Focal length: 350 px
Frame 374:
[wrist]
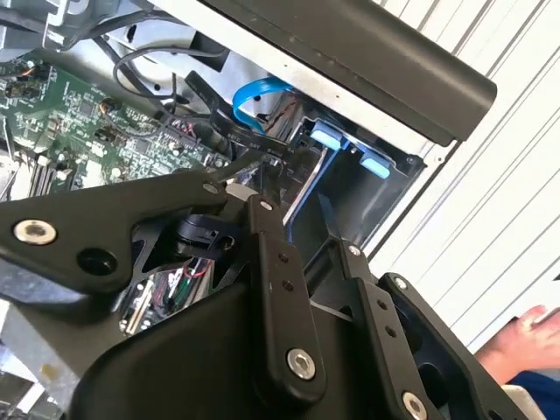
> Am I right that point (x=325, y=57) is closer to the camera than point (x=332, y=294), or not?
no
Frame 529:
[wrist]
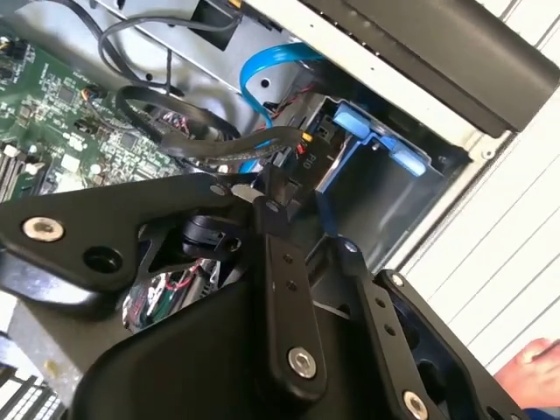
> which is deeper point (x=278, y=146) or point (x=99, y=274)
point (x=278, y=146)
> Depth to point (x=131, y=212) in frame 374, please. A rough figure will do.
roughly 3 inches
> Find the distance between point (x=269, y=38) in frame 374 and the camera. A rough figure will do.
roughly 6 inches
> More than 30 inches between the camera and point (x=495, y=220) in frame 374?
no
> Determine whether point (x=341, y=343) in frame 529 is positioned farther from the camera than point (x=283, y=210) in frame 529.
no
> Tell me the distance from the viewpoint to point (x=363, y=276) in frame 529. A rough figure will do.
roughly 4 inches
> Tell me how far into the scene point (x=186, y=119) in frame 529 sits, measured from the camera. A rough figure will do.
roughly 11 inches
